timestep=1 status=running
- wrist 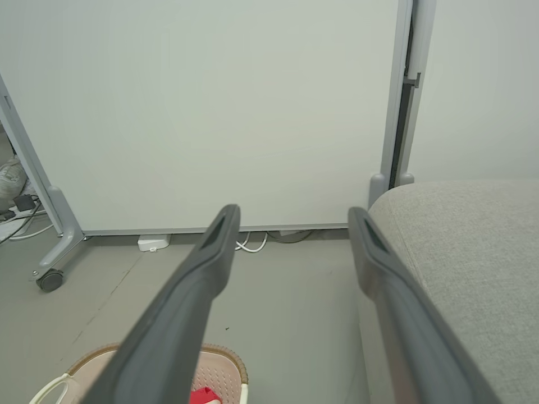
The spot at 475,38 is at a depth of 53.2 cm.
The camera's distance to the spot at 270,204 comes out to 81.3 cm.
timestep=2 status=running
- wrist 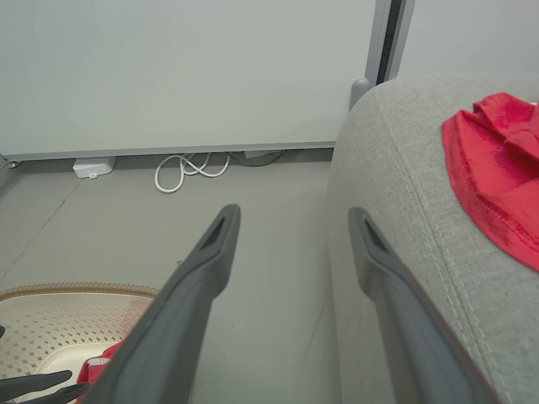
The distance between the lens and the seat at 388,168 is 22.7 cm.
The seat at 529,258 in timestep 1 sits 25.6 cm from the camera.
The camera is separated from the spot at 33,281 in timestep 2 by 56.2 cm.
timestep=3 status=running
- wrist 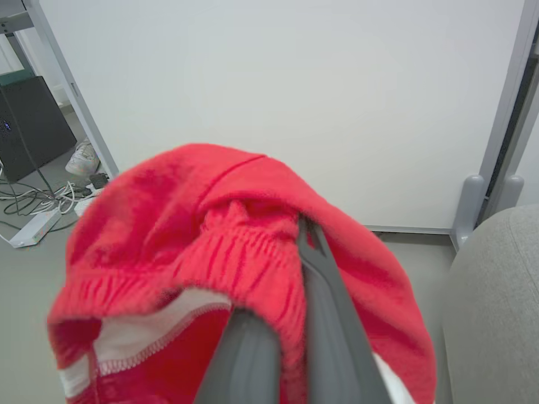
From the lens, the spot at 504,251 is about 29.9 cm away.
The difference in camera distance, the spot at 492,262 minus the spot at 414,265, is -37.8 cm.
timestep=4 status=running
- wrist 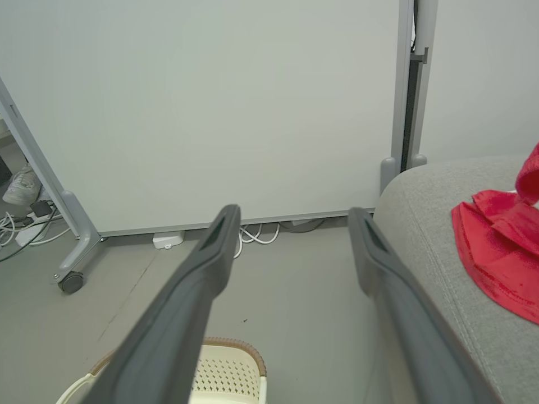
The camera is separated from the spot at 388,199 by 43.9 cm.
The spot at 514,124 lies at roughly 60.8 cm from the camera.
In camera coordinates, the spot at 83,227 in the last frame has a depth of 91.3 cm.
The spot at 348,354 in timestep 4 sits 53.6 cm from the camera.
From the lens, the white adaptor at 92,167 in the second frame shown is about 77.8 cm away.
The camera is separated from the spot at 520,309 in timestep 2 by 11.5 cm.
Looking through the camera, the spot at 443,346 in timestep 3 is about 51.0 cm away.
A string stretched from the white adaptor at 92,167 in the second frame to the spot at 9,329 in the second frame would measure 49.4 cm.
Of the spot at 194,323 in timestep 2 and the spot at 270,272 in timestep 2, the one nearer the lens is the spot at 194,323 in timestep 2.
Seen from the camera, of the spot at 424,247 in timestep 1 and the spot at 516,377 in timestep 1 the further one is the spot at 424,247 in timestep 1.
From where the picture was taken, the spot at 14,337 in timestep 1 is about 69.0 cm away.
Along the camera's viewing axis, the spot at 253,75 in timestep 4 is 62.8 cm out.
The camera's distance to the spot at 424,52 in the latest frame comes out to 55.8 cm.
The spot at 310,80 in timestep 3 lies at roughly 54.8 cm from the camera.
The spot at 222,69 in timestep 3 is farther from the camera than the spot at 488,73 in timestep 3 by 14.1 cm.
